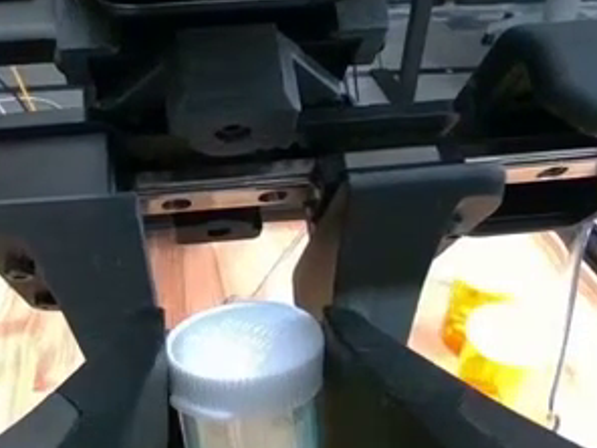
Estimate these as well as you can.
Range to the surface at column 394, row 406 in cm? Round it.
7cm
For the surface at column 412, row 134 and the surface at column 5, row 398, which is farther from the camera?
the surface at column 5, row 398
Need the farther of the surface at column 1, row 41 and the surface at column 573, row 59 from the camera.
the surface at column 1, row 41
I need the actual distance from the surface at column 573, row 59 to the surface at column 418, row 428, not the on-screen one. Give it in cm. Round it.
9cm
